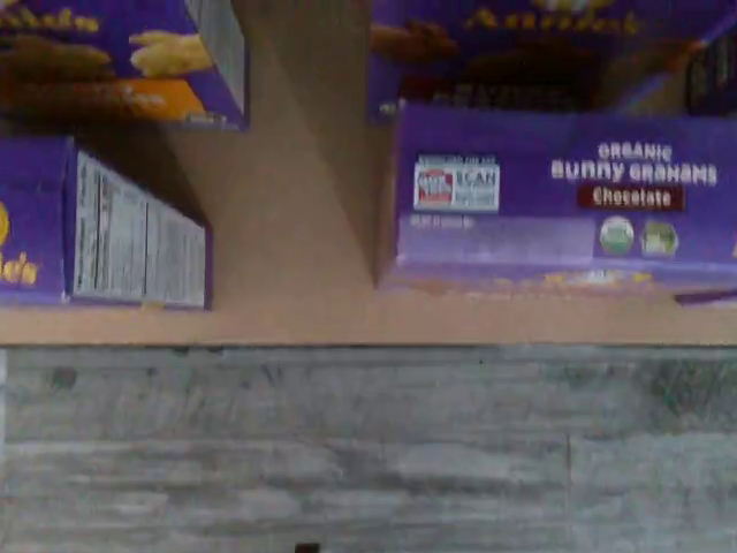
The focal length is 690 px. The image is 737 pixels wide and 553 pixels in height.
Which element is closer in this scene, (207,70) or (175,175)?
(207,70)

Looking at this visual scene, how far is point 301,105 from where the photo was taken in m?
0.402

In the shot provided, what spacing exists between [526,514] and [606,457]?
6.6 centimetres

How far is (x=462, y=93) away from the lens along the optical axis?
34.2 centimetres

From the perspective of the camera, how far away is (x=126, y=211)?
0.808 feet

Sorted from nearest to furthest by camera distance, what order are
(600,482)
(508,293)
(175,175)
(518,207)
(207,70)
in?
(518,207) < (207,70) < (508,293) < (175,175) < (600,482)

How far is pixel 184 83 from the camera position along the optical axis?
1.057 ft

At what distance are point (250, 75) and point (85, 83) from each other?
0.342 ft

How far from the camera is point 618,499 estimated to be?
469 millimetres

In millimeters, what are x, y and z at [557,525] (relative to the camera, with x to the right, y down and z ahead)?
(120, 158, 467)

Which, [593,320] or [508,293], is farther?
[593,320]

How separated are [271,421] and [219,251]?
0.129 meters

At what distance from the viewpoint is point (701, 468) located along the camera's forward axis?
473mm

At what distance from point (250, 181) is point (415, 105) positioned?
0.216 metres

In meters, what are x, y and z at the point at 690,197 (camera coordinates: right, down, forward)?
(0.089, -0.026, 0.200)

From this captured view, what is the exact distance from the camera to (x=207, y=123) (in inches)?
15.28

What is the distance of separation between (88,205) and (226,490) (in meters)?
0.295

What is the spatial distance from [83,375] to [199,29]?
27.5cm

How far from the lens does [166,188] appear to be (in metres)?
0.397

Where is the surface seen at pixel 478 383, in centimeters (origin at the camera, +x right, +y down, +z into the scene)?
(6.8, 6.4, 47.1)

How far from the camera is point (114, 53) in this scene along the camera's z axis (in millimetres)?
286

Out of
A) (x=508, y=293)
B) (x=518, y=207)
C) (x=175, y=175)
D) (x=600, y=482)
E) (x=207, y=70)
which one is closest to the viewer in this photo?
(x=518, y=207)

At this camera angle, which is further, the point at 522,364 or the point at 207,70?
the point at 522,364
